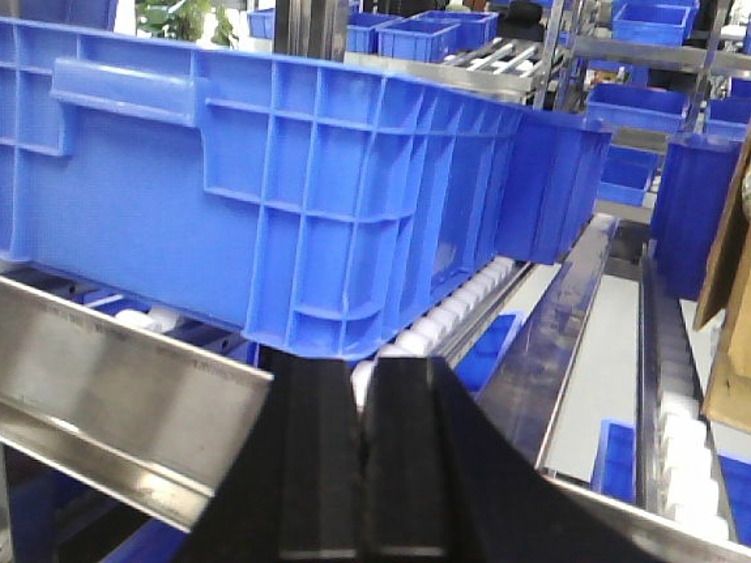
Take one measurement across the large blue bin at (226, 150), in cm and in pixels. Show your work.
Actual size ≈ 16.9 cm
Endpoints: (194, 316), (245, 52)
Apparent size = √((245 − 194)² + (316 − 52)²) = 269 px
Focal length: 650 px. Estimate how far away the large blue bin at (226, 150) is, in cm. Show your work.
Depth = focal length × actual size ÷ apparent size = 650 × 16.9 ÷ 269 = 40.8 cm
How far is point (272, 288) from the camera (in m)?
0.387
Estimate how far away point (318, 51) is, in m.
1.063
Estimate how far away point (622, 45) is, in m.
2.580
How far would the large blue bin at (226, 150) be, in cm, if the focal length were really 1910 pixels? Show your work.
Depth = focal length × actual size ÷ apparent size = 1910 × 16.9 ÷ 269 = 120.0 cm
